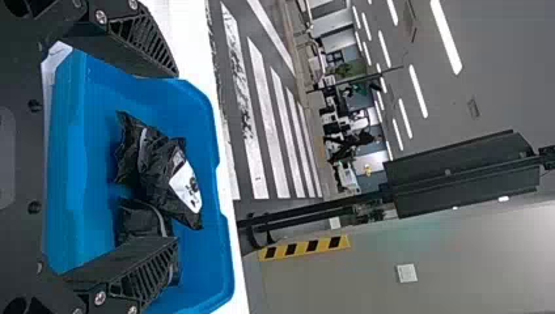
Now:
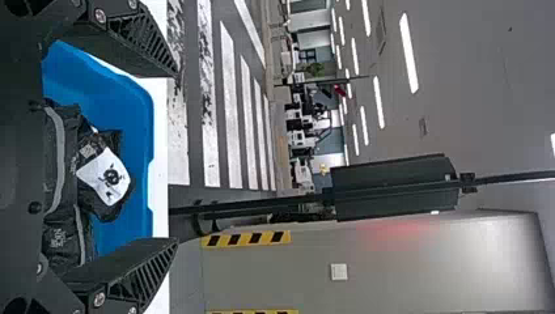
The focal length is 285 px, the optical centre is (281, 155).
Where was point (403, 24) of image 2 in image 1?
[435, 4]
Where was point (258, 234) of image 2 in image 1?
[315, 242]
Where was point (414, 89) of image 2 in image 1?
[457, 70]
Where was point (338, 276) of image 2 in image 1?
[406, 278]
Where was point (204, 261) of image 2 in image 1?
[265, 275]
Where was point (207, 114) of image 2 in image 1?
[247, 128]
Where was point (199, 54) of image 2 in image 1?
[232, 71]
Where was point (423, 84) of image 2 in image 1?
[466, 62]
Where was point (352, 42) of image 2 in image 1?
[380, 35]
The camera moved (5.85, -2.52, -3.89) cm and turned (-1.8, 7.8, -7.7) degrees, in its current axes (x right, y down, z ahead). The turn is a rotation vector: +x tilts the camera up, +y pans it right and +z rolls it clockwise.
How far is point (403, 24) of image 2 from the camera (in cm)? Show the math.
In image 1: (435, 4)
Lens distortion: small
With the camera's turn undone = (435, 4) rotated by (1.8, -7.8, 7.7) degrees = (408, 21)
Disparity in x = 408 - 403 = 5 px, too small to triangulate
Estimated depth: about 443.4 cm
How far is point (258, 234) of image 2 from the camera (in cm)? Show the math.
In image 1: (315, 242)
Lens distortion: small
With the camera's turn undone = (315, 242) rotated by (1.8, -7.8, 7.7) degrees = (265, 233)
Disparity in x = 265 - 258 = 7 px, too small to triangulate
Estimated depth: about 246.9 cm
